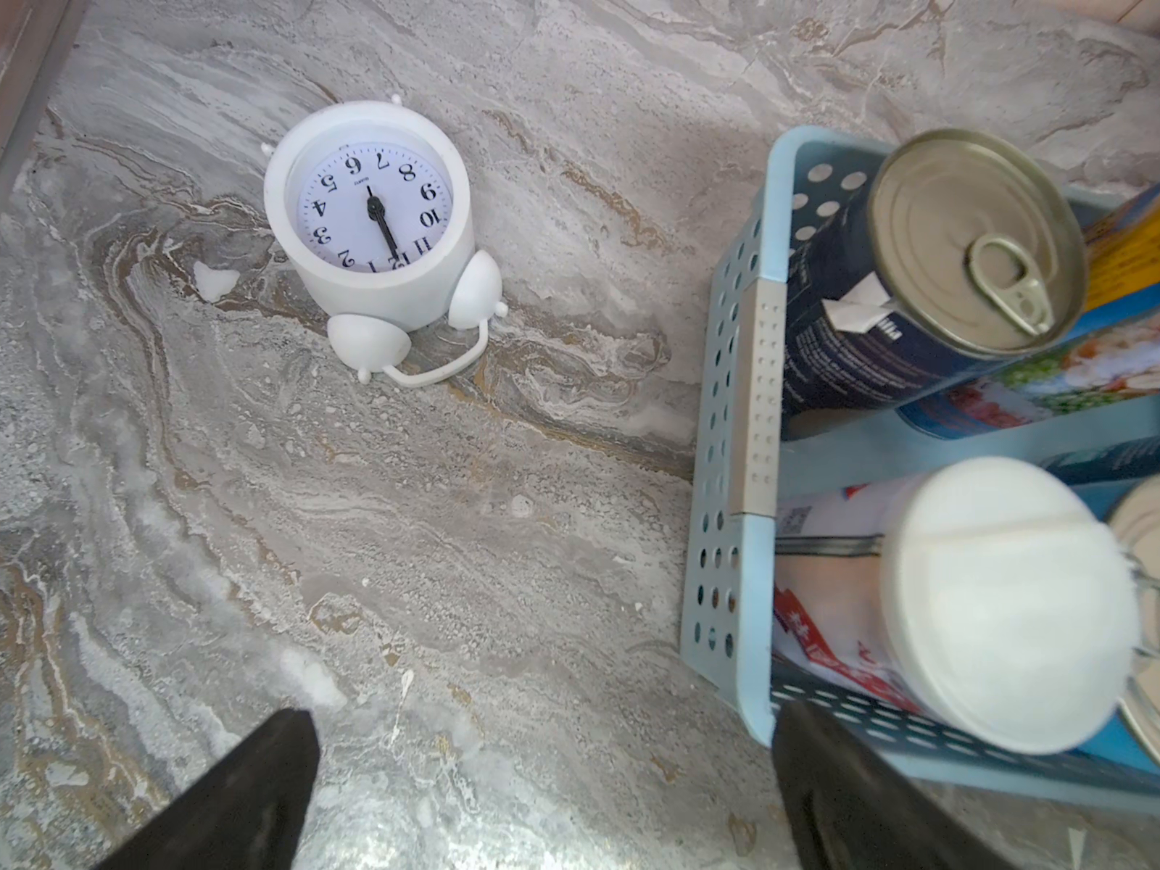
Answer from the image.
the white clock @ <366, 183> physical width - 7.8 cm
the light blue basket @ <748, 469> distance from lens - 15.7 cm
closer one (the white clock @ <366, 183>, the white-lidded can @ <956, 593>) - the white-lidded can
